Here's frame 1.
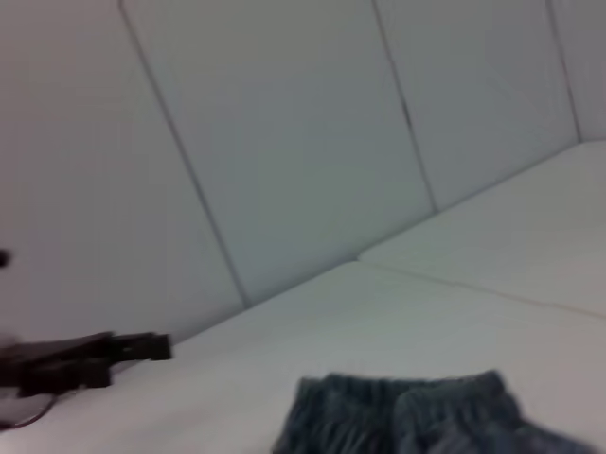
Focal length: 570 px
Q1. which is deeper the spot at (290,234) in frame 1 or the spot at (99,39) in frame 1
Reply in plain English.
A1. I think the spot at (290,234) in frame 1.

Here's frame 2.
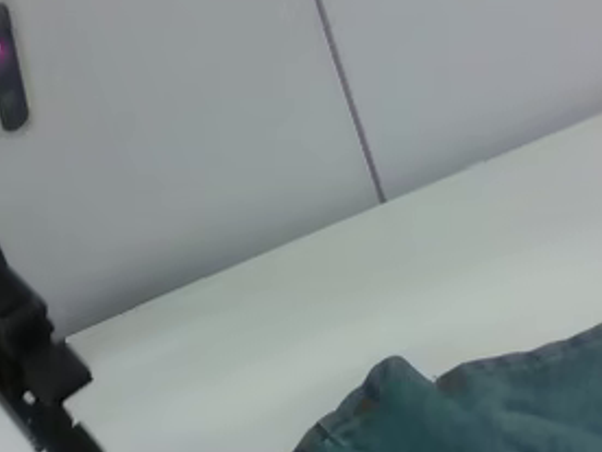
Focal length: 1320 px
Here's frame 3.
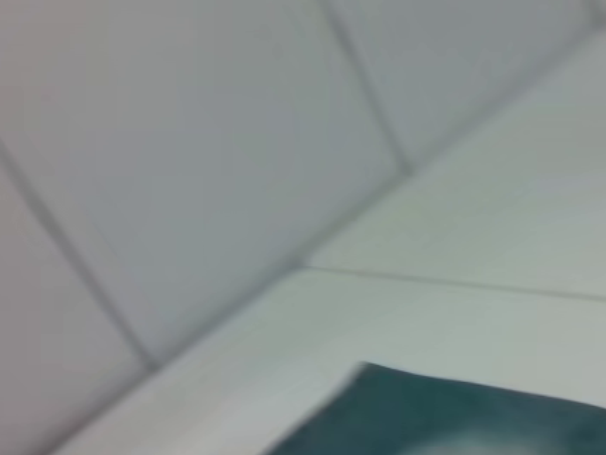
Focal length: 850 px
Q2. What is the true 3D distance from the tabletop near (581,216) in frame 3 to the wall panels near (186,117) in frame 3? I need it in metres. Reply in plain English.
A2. roughly 0.430 metres

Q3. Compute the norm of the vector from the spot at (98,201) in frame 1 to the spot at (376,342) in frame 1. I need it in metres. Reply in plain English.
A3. ~0.425 metres

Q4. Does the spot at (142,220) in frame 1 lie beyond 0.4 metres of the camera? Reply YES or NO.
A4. YES.

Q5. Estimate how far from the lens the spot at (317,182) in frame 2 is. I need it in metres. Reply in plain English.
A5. 0.896 metres from the camera.

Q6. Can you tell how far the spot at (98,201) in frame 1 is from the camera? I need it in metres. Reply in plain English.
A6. Depth: 0.789 metres.

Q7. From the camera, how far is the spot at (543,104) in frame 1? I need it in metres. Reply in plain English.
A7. Somewhere near 1.098 metres.

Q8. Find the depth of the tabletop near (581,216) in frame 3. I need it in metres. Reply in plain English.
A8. About 0.710 metres from the camera.

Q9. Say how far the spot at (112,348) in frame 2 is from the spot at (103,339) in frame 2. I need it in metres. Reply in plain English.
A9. Roughly 0.022 metres.

